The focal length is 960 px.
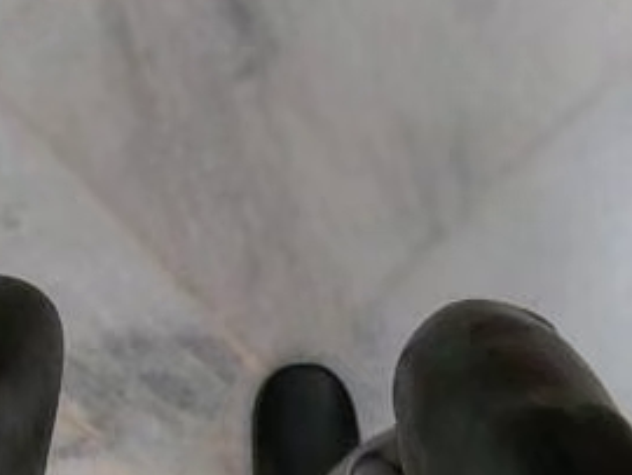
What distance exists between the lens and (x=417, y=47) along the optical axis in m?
0.672

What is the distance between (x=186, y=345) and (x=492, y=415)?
1.815 ft

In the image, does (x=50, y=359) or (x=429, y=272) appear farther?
(x=429, y=272)

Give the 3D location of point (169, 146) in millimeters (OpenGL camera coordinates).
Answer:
(-101, 62, -644)

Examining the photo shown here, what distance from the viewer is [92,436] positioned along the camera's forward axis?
0.611 m

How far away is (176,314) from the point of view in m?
0.627

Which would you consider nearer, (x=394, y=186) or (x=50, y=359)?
(x=50, y=359)

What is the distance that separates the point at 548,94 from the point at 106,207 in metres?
0.306

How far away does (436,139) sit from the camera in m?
0.664

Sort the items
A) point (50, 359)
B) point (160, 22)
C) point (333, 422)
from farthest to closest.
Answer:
1. point (160, 22)
2. point (333, 422)
3. point (50, 359)

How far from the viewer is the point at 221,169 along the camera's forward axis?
645 millimetres

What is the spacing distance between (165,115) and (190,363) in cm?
17.0

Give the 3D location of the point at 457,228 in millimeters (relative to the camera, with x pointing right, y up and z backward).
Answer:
(91, 5, -657)

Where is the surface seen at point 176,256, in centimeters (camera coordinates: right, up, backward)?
(-9.5, -1.2, -63.3)

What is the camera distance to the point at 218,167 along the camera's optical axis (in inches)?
25.40

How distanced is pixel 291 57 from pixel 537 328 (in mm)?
578

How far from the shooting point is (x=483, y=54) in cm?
67.7

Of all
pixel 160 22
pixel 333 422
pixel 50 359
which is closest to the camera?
pixel 50 359

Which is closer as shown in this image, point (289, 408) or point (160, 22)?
point (289, 408)

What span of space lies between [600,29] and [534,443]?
653mm

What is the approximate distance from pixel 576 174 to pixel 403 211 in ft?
0.387

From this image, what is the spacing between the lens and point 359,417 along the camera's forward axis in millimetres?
631

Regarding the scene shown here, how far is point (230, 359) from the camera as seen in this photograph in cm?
62.7
